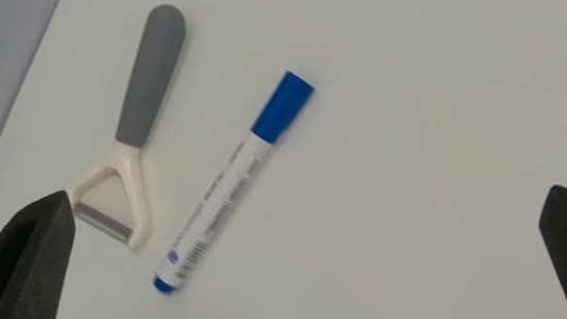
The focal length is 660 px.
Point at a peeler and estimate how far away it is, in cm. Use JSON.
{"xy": [133, 134], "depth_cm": 40.4}
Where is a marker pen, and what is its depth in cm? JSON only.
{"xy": [234, 180], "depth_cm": 37.1}
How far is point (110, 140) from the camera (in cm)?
42.9
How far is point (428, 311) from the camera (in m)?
0.33
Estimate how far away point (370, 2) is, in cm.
35.0
